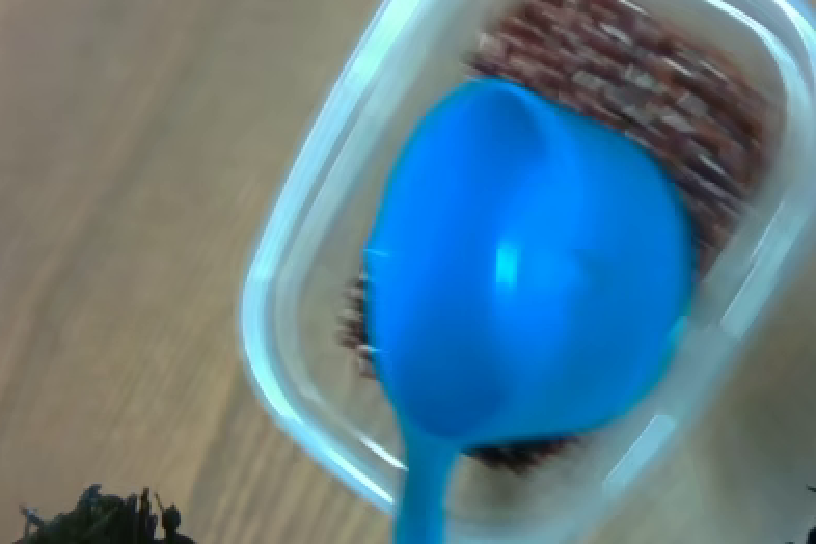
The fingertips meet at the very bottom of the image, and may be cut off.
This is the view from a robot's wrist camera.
claw tip to the small blue scoop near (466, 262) distance: 10.3 cm
